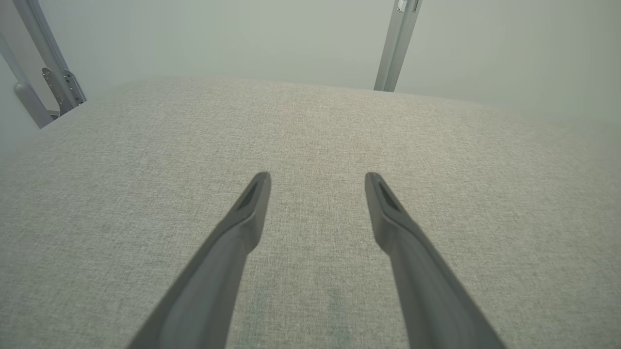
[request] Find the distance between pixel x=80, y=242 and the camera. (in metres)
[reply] Estimated at 0.161 m.
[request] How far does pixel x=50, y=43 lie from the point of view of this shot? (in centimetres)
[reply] Roughly 63.6 cm from the viewpoint.
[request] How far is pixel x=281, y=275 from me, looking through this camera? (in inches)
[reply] Depth: 6.2 in.
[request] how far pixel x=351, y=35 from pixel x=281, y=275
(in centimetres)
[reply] roughly 65.5 cm
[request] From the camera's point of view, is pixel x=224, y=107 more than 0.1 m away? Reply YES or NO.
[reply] YES
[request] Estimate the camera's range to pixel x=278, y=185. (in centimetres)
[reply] I'd estimate 21.3 cm.
